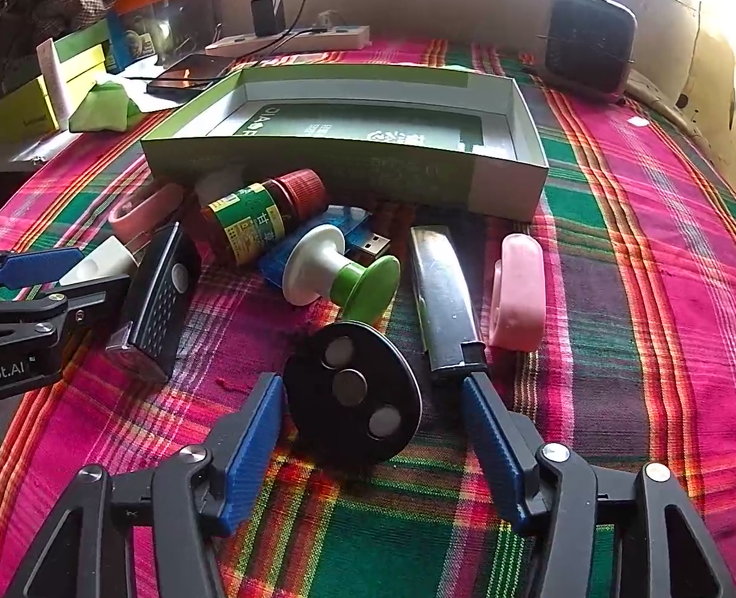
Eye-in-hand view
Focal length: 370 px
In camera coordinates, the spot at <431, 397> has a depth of 124mm.
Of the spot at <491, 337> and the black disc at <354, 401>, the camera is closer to the black disc at <354, 401>.
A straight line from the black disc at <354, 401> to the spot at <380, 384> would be 9mm long.
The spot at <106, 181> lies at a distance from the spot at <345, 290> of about 248mm.
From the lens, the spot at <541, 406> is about 118mm away.
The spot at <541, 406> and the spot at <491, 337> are 32mm apart.
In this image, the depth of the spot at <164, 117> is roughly 305mm.
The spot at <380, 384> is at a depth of 105mm.
